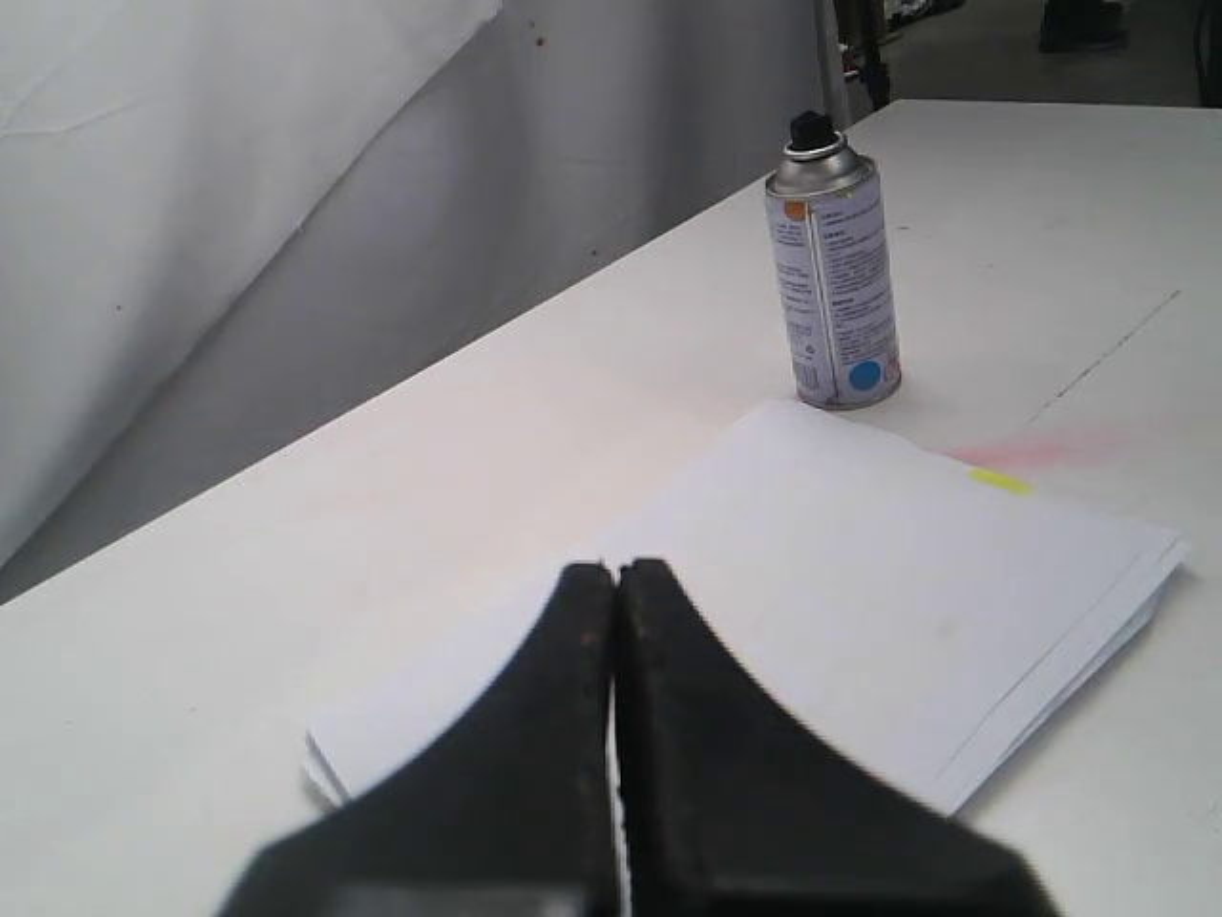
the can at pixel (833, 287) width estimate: 5.8 centimeters
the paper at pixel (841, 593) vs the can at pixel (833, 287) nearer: the paper
